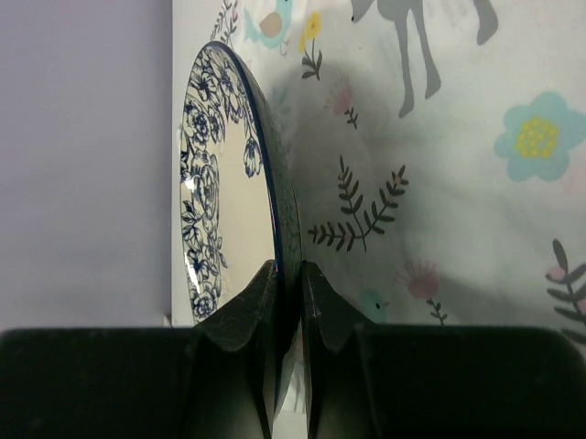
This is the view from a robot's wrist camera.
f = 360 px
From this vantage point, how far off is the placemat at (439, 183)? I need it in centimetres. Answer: about 13.9 cm
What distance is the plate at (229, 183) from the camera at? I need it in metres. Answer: about 0.246 m
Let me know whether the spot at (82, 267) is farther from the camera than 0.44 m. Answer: yep
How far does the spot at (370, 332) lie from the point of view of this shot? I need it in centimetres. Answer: about 3.6 cm
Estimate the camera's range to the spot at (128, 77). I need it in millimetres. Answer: about 533 mm
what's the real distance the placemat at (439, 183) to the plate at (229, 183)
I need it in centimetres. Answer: about 14.7 cm
